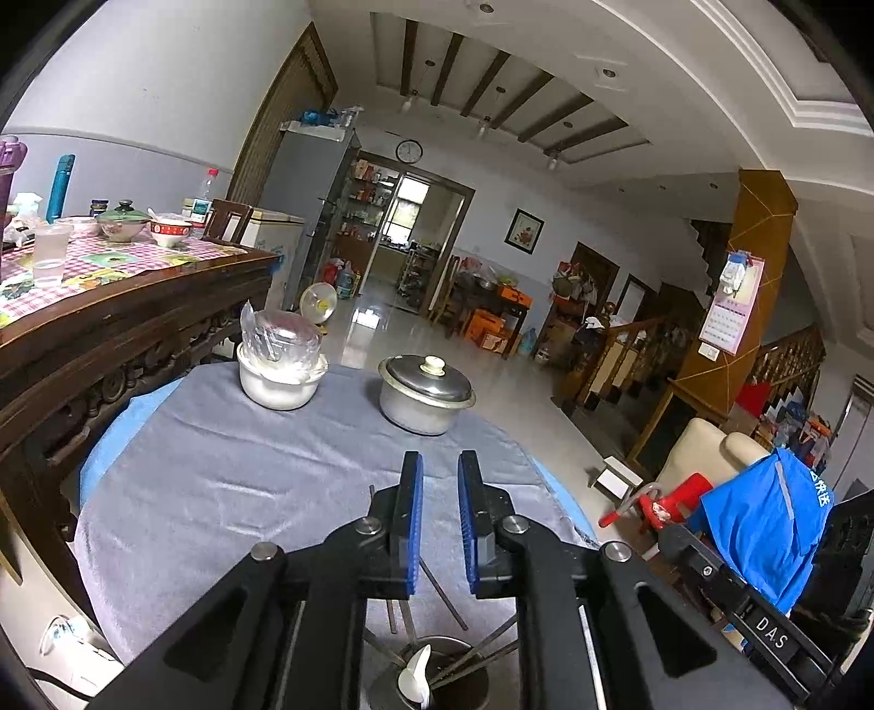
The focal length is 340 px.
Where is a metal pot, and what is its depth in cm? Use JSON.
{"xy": [423, 392], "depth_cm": 65.4}
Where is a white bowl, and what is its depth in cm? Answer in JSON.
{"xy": [274, 395], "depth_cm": 54.5}
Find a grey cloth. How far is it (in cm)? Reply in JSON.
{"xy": [219, 474], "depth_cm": 37.9}
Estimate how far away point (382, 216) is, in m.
4.398
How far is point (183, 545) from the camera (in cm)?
25.9
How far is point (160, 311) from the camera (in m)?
0.416
